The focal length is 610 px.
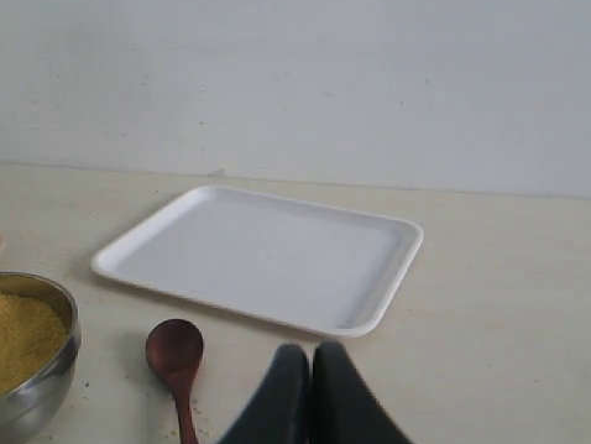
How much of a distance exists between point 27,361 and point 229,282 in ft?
0.59

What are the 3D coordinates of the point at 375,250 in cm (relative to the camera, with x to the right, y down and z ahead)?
(7.3, 2.6, 55.7)

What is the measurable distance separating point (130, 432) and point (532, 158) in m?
0.48

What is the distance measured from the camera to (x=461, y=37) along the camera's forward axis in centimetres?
58.7

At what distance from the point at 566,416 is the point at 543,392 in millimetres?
22

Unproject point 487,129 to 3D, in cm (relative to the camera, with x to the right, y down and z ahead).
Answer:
(19.9, -9.6, 62.9)

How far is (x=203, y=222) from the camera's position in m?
0.61

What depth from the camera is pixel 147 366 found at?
42.5cm

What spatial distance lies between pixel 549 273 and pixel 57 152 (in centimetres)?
56.7

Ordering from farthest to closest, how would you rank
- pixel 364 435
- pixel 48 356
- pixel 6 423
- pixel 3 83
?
pixel 3 83, pixel 48 356, pixel 6 423, pixel 364 435

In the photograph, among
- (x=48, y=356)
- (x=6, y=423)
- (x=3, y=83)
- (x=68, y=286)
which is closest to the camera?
(x=6, y=423)

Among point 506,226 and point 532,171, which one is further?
point 532,171

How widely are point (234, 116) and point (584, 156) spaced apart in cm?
37.2

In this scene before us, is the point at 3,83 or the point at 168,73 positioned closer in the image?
the point at 168,73

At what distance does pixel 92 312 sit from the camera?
483 mm

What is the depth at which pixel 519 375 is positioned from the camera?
41.2 cm

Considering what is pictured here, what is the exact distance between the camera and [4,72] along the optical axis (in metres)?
0.70

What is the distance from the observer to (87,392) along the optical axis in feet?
1.33

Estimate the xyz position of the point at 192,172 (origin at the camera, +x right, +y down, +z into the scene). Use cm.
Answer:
(-12.1, -5.8, 72.2)

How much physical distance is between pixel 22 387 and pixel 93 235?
0.29 meters

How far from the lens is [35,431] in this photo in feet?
1.15

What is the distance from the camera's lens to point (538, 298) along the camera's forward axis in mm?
489

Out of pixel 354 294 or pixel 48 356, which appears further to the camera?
pixel 354 294
